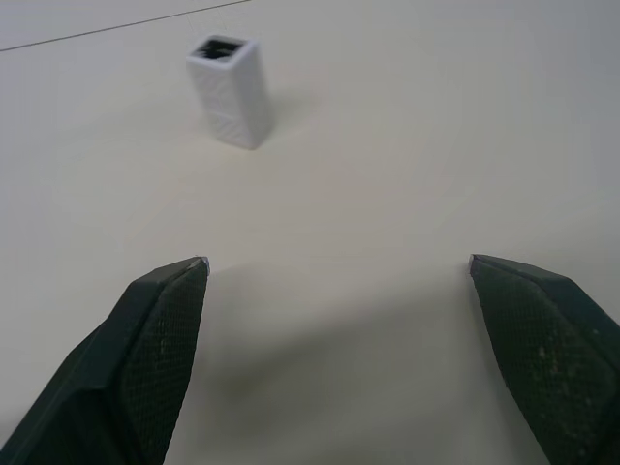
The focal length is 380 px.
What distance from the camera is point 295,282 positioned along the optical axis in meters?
0.103

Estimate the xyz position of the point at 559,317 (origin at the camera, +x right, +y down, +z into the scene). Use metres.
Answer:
(0.044, 0.015, 0.066)

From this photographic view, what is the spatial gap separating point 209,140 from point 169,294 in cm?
7.9

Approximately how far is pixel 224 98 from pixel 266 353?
3.06 inches

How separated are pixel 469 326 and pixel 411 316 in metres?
0.015

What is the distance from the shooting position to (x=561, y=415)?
0.065 m

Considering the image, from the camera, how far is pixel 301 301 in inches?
3.96

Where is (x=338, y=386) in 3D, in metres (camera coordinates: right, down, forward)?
(0.007, 0.036, 0.089)

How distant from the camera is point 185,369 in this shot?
0.263ft

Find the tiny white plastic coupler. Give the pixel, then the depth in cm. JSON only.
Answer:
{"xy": [231, 89], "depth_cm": 11.5}

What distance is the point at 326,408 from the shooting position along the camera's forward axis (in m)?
0.086

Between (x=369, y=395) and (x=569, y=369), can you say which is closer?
(x=569, y=369)

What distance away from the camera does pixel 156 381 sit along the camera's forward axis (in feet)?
0.221

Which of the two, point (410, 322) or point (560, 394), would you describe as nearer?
point (560, 394)

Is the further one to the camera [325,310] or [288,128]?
[288,128]

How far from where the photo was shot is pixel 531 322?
7.4 centimetres

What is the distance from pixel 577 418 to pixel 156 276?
8.1 centimetres

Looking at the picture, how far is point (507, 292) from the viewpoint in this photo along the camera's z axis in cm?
8.2
